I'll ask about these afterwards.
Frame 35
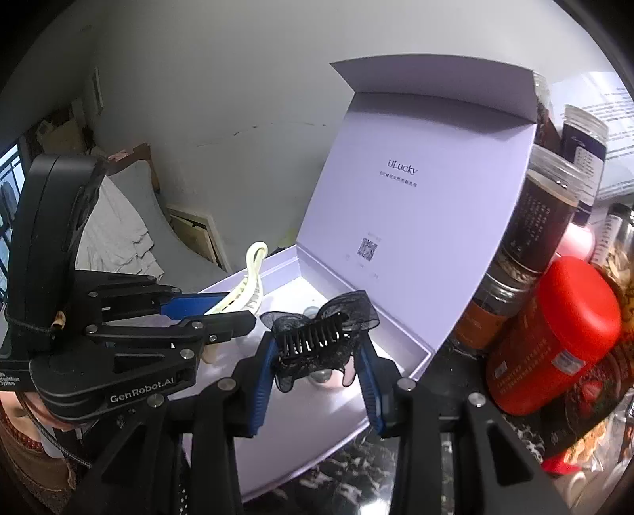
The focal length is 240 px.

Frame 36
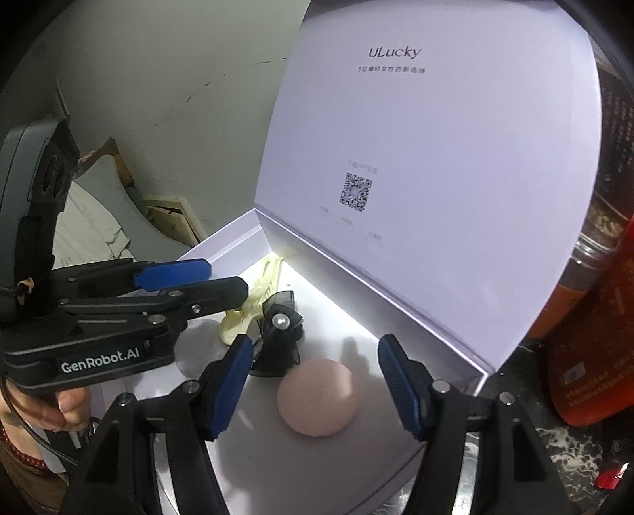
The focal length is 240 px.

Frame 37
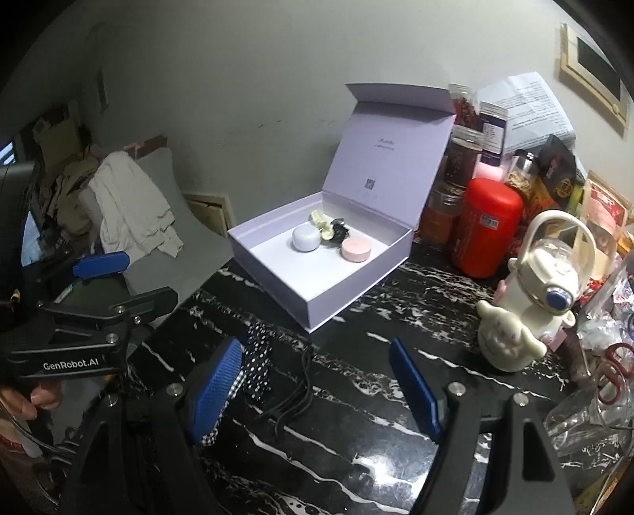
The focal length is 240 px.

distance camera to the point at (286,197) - 78.3 cm
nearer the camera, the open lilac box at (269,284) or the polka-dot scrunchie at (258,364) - The polka-dot scrunchie
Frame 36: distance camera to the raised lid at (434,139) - 9.0 cm
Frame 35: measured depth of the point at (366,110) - 24.0 cm
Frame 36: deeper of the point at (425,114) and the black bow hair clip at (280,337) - The black bow hair clip at (280,337)
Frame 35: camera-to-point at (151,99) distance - 58.0 cm
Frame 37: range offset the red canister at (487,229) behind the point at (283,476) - 12.2 cm
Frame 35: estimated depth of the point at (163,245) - 77.1 cm
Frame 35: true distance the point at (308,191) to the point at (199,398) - 46.5 cm
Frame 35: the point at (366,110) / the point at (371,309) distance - 24.7 cm
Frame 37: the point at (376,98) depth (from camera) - 39.0 cm
